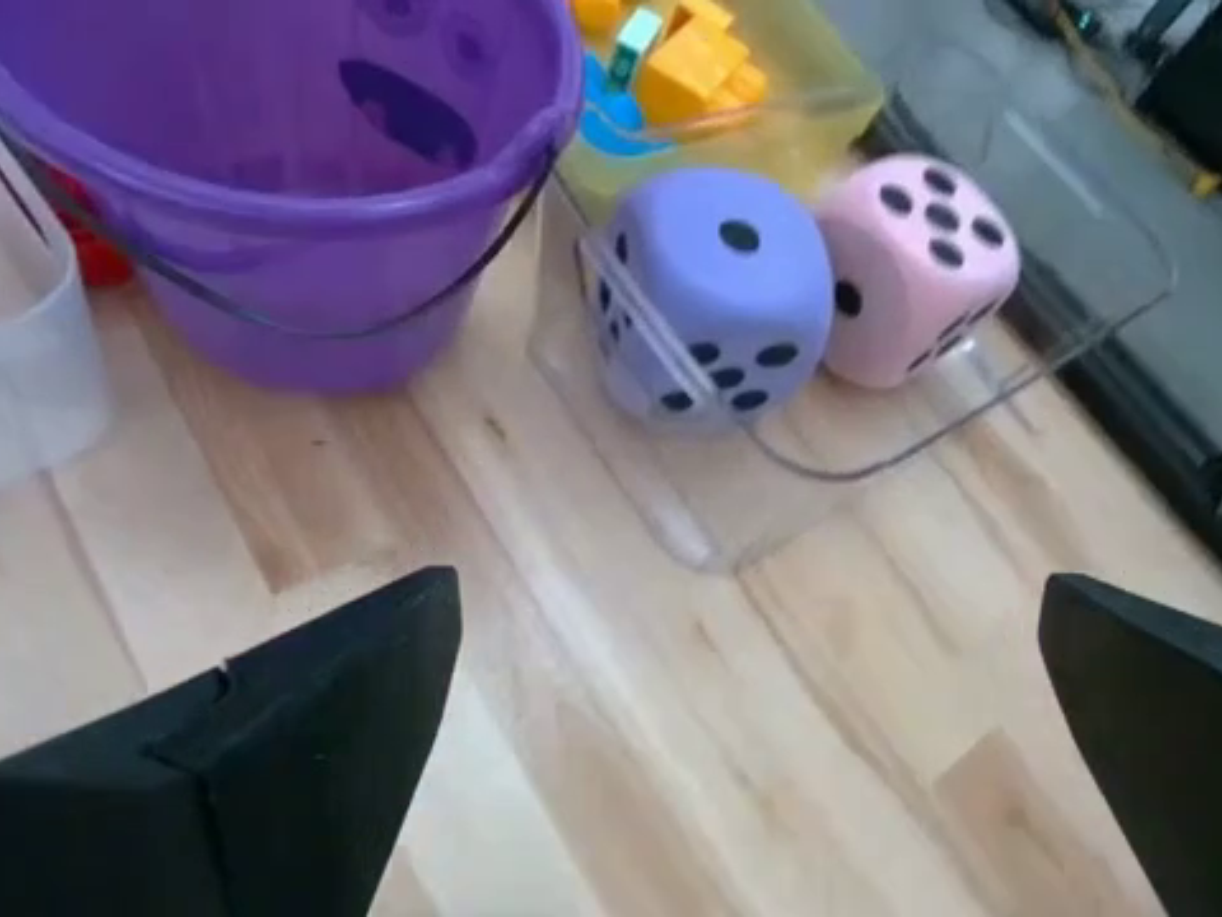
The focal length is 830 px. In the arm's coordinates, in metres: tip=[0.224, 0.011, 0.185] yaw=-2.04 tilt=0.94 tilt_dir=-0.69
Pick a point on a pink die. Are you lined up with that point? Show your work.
Pink die: at (917, 230)
Going straight down, the gripper lands at: (537, 821)
Offset right in the picture: about 0.131 m
Offset up in the picture: about 0.229 m
Picture right, in the arm's axes = (cos(yaw), sin(yaw)) = (cos(-2.04), sin(-2.04)) = (-0.452, -0.892)
Picture up, in the arm's axes = (-sin(yaw), cos(yaw)) = (0.892, -0.452)
Move = offset right * picture right + offset up * picture up = 0.131 * (-0.452, -0.892) + 0.229 * (0.892, -0.452) = (0.145, -0.220) m
Goal = tip + move = (0.224, 0.011) + (0.145, -0.220) = (0.369, -0.209) m
Length of the move = sqrt(0.145^2 + (-0.220)^2) = 0.263 m
Lined up (within 0.02 m)? 0.263 >= 0.02, so no
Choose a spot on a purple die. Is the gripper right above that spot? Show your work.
Purple die: at (714, 240)
Going straight down, the gripper lands at: (537, 821)
Offset right in the picture: about 0.037 m
Offset up in the picture: about 0.193 m
Picture right, in the arm's axes = (cos(yaw), sin(yaw)) = (cos(-2.04), sin(-2.04)) = (-0.452, -0.892)
Picture up, in the arm's axes = (-sin(yaw), cos(yaw)) = (0.892, -0.452)
Move = offset right * picture right + offset up * picture up = 0.037 * (-0.452, -0.892) + 0.193 * (0.892, -0.452) = (0.155, -0.120) m
Goal = tip + move = (0.224, 0.011) + (0.155, -0.120) = (0.379, -0.109) m
Length of the move = sqrt(0.155^2 + (-0.120)^2) = 0.196 m
Lined up (within 0.02 m)? 0.196 >= 0.02, so no
